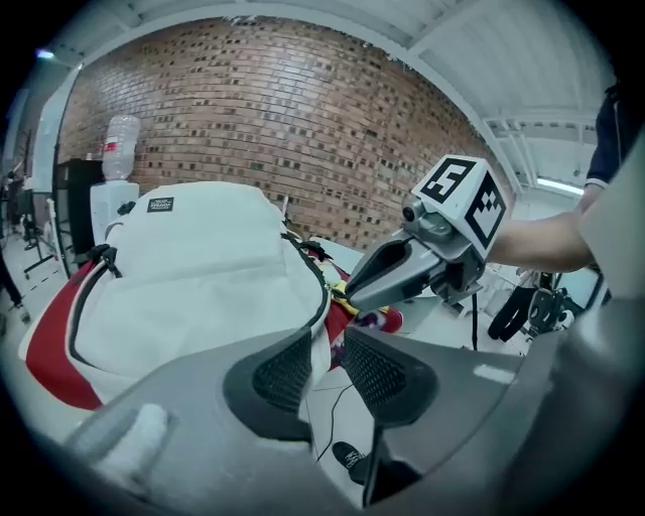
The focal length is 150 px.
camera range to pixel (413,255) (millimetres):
145
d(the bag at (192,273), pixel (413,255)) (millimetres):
243
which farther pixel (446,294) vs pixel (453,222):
pixel (446,294)
